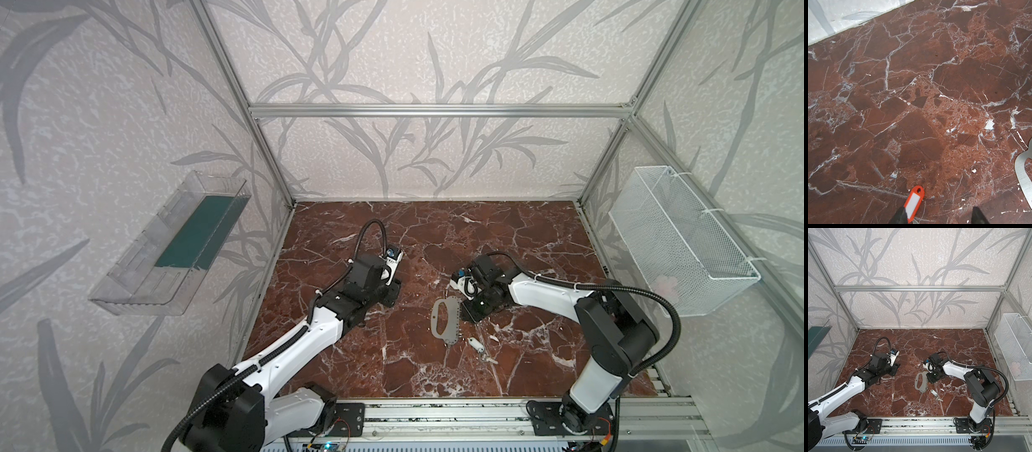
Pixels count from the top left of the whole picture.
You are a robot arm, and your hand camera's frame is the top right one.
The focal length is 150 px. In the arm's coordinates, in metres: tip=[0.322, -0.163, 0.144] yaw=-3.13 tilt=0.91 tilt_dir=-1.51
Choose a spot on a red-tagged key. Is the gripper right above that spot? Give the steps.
Red-tagged key: at (914, 203)
Spot straight below the gripper: (943, 211)
Error right in the picture ≈ -0.040 m
Error up in the picture ≈ 0.009 m
Picture right, in the arm's axes = (cos(yaw), sin(yaw)) = (cos(-3.13), sin(-3.13)) = (-1.000, -0.012)
Picture up, in the arm's axes = (-sin(yaw), cos(yaw)) = (0.012, -1.000)
Move = error right · picture right + error up · picture up = -0.040 · (-1.000, -0.012) + 0.009 · (0.012, -1.000) = (0.040, -0.009) m
New position = tip + move = (0.322, -0.163) + (0.040, -0.009) = (0.362, -0.172) m
Distance to move = √(0.040² + (-0.009)²) = 0.041 m
Lined up (within 0.02 m)? 0.041 ≥ 0.02, so no
